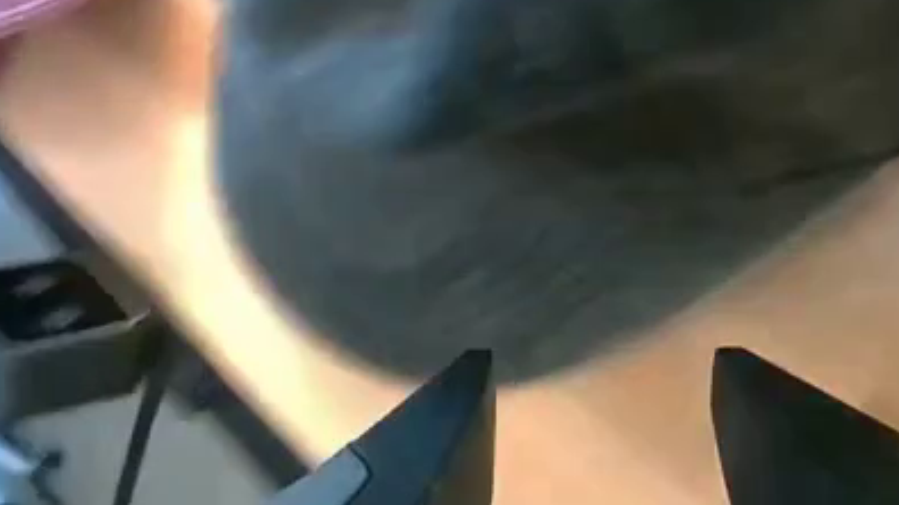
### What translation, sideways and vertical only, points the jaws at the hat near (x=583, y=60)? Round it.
0 cm left, then 4 cm up

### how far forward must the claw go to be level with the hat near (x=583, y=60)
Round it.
4 cm

